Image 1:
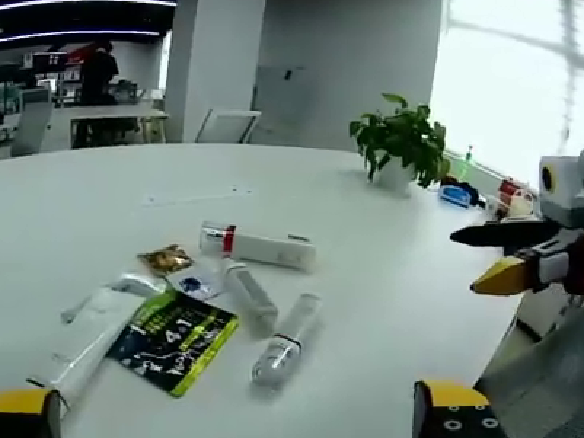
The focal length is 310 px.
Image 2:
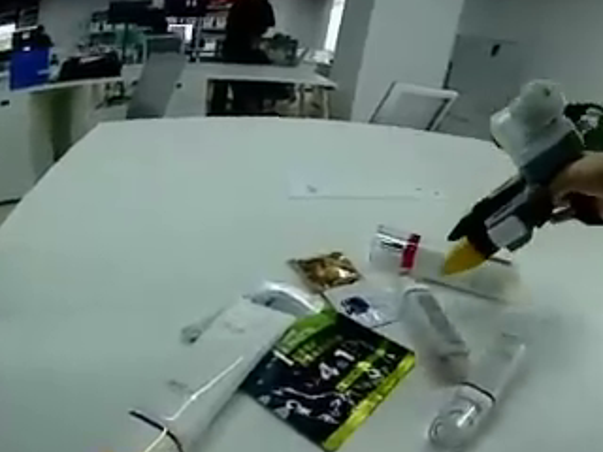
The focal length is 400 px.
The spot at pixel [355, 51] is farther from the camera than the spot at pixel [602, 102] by seventy centimetres.
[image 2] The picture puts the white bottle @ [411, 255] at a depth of forty-one centimetres.
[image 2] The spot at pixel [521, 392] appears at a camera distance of twenty-seven centimetres.
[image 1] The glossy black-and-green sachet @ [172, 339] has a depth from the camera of twenty-six centimetres.
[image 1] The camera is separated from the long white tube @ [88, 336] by twenty-one centimetres.
